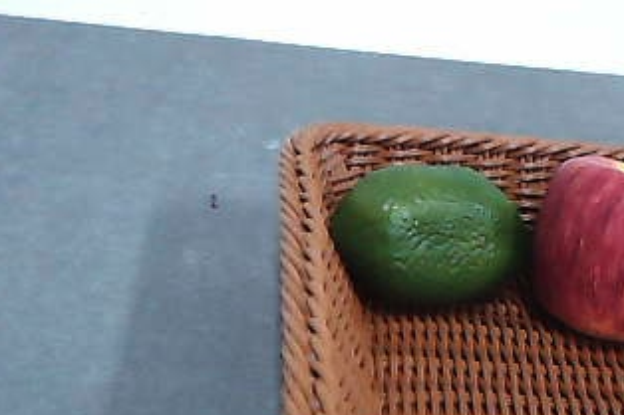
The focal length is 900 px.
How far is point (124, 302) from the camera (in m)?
0.381
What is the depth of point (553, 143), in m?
0.414
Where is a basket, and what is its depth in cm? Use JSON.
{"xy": [390, 392], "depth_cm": 33.0}
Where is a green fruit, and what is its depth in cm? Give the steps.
Location: (422, 233)
Edge pixels: (428, 165), (428, 304)
Size in the image = 304 - 165 = 139 px
Real size ~ 5.6 cm
Distance from the camera = focal length * real size / size in the image = 900 * 5.6 / 139 = 36.3 cm
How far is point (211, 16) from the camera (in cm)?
69.4
